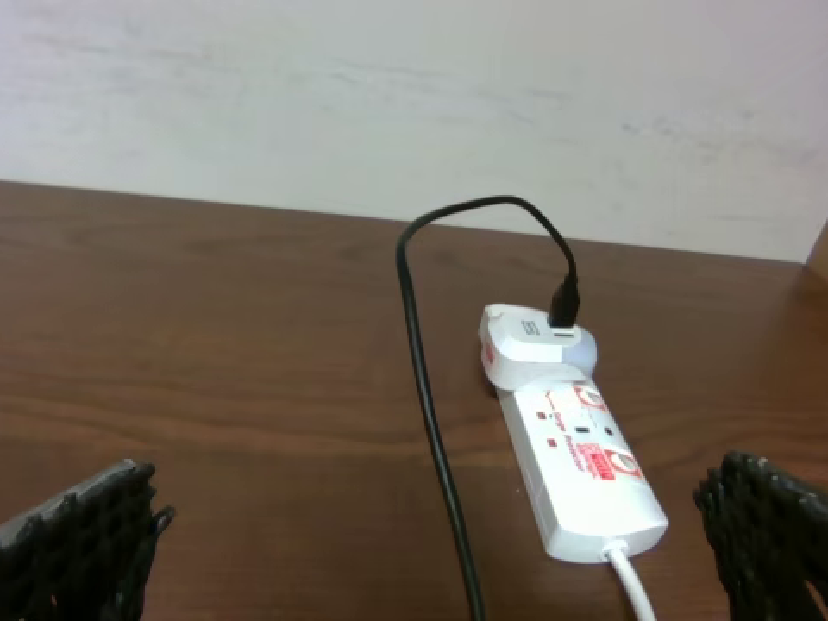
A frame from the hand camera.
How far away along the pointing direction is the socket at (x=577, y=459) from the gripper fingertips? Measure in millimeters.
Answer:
Approximately 168 millimeters
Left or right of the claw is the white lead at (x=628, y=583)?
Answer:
Right
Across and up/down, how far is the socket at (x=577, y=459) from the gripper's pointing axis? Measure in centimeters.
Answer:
Right 8.4 centimeters / down 12.7 centimeters
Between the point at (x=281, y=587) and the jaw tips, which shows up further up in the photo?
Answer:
The jaw tips
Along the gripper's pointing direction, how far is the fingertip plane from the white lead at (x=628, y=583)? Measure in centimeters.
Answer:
Approximately 11.0 centimeters
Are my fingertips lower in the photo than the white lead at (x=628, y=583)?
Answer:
No
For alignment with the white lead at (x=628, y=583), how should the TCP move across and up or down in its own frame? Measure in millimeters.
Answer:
Right 97 millimeters / down 152 millimeters
